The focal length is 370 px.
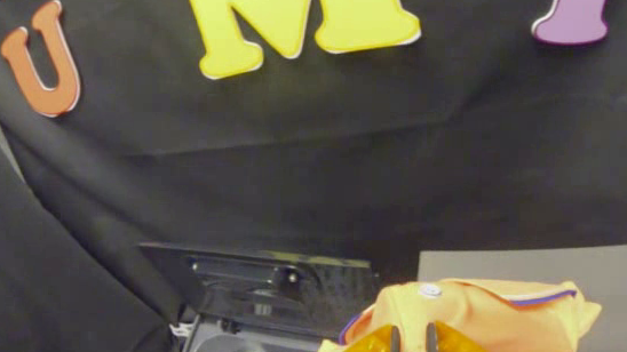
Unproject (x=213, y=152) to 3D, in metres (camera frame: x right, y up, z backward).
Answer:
(-0.212, 0.055, -0.749)

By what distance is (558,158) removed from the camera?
1.836ft

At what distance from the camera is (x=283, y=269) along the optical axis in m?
0.41

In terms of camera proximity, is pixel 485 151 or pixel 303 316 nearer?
pixel 303 316

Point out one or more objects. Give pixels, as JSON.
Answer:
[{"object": "orange buttoned shirt", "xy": [500, 325]}]

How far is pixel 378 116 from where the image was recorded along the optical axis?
1.974 ft

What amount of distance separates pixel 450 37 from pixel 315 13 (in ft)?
0.66

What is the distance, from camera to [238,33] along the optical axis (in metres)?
0.54

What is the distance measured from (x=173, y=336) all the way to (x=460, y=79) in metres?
1.52

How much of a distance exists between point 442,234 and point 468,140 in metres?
0.27

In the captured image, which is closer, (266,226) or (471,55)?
(471,55)

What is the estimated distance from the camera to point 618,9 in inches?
13.80

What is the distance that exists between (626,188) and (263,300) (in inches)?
27.72

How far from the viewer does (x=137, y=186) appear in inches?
35.44

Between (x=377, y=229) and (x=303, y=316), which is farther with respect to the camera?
(x=377, y=229)

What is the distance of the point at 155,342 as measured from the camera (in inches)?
50.40

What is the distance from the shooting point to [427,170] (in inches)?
25.77

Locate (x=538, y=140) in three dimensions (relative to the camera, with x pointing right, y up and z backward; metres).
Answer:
(0.384, 0.075, -0.551)
